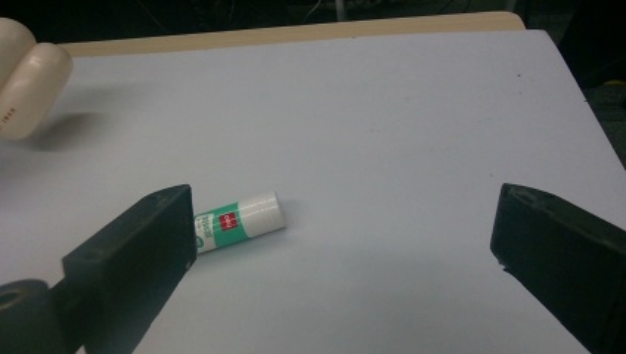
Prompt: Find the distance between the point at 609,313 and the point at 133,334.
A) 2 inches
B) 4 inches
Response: B

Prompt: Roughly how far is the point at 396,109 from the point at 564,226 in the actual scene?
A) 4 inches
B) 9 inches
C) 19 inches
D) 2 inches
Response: B

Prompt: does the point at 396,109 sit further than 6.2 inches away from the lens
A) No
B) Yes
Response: B

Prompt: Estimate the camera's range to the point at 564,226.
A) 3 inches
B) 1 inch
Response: A

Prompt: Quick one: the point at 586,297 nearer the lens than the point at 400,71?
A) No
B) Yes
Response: B

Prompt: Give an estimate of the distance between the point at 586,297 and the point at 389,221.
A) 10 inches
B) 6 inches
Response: B

